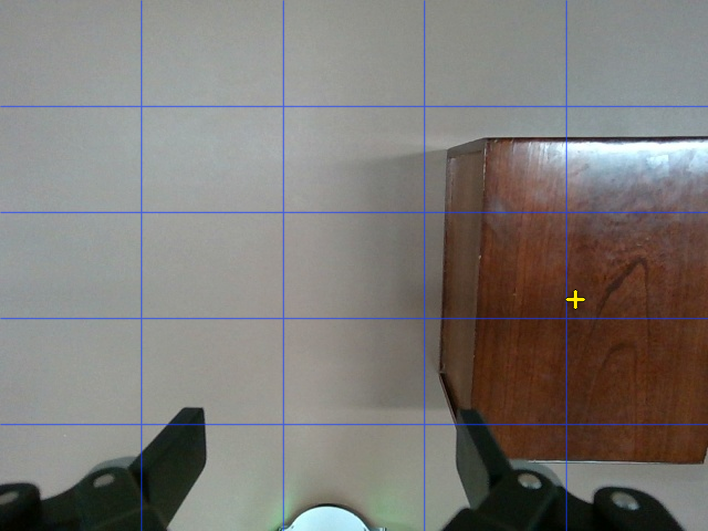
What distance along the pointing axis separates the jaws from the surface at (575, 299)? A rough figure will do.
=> 0.27m.
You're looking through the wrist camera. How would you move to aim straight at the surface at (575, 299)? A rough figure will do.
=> Right by 0.23m; up by 0.01m.
